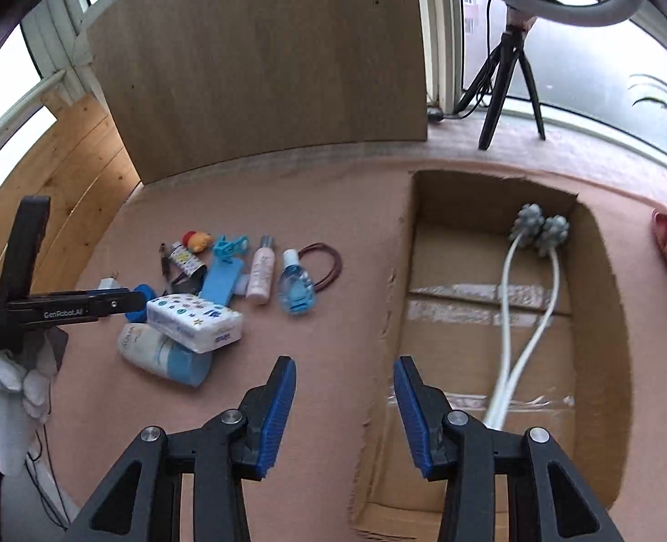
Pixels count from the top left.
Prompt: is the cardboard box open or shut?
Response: it's open at the top.

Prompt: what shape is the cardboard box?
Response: rectangular

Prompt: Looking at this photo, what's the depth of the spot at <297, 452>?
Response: 0.173 meters

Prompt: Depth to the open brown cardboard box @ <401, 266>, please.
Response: 0.181 meters

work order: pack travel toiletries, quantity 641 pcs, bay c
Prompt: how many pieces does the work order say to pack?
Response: 641 pcs

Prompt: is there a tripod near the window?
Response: yes, a black one

